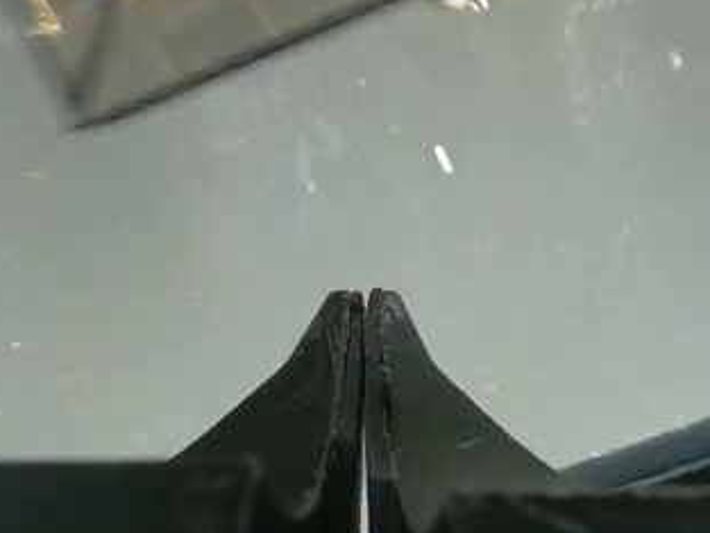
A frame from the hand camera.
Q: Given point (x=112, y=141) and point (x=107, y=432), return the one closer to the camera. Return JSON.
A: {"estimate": "point (x=112, y=141)"}
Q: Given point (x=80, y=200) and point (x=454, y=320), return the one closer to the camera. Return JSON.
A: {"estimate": "point (x=80, y=200)"}
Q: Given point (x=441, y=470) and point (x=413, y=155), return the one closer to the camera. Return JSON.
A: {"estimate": "point (x=441, y=470)"}
